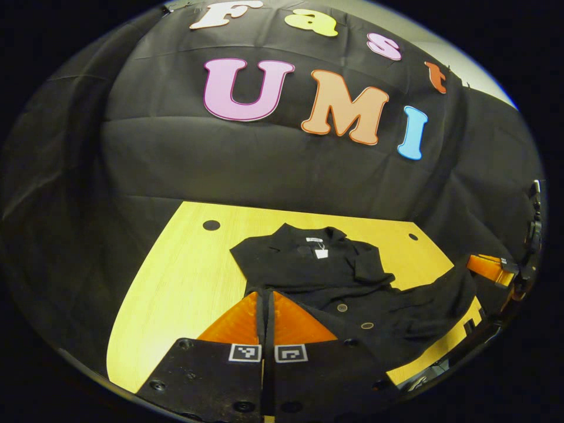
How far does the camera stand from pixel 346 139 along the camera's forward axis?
621 mm

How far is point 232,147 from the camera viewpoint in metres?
0.595

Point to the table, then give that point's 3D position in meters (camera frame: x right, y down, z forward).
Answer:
[174,294], at (-0.205, 0.182, 0.282)

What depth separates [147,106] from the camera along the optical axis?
1.437 feet

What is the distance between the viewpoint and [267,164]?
646 mm

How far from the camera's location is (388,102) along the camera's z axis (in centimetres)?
52.1

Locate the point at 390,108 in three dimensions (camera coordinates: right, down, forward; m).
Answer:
(0.444, -0.462, 0.537)

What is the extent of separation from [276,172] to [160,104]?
1.772ft

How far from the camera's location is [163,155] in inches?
21.44

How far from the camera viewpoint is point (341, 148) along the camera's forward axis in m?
0.641

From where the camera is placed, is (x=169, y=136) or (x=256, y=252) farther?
(x=169, y=136)

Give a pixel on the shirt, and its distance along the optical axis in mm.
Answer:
(338, 282), 367 mm

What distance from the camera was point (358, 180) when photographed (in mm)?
723

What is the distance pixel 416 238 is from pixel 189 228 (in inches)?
35.65

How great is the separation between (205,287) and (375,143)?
30.48 inches

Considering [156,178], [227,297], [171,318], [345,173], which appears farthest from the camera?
[345,173]

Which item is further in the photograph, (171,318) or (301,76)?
(301,76)

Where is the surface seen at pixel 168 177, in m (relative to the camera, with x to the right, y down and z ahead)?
(-0.417, -0.147, 0.585)

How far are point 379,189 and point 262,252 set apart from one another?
1.998 feet
